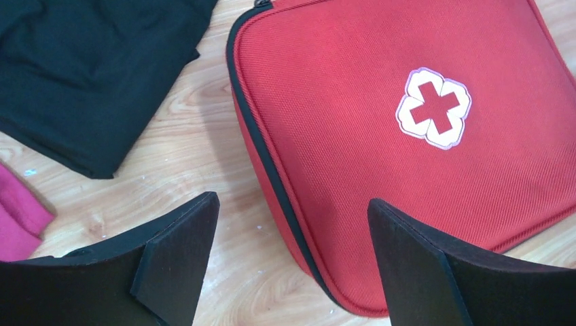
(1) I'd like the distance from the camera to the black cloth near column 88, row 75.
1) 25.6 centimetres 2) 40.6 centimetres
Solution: 1) 25.6 centimetres
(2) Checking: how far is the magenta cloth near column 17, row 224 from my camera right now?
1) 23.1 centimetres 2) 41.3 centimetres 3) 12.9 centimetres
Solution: 1) 23.1 centimetres
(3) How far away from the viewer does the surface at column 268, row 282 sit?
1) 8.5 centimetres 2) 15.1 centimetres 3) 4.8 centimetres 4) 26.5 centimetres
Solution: 4) 26.5 centimetres
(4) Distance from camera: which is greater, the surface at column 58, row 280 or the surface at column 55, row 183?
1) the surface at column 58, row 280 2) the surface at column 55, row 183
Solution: 2) the surface at column 55, row 183
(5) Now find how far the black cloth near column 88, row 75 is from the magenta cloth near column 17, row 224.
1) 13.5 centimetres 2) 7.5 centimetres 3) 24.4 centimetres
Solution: 1) 13.5 centimetres
